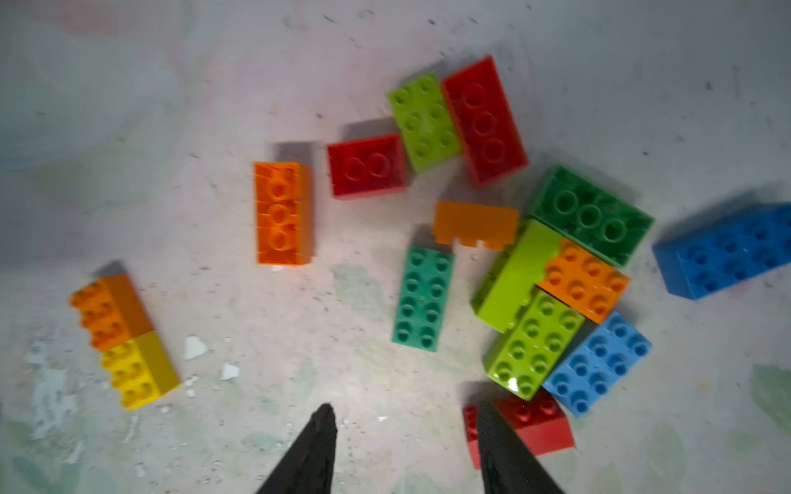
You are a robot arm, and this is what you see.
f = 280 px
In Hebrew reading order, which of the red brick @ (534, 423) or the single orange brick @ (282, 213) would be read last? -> The single orange brick.
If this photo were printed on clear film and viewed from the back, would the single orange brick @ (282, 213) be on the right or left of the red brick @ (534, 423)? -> Right.
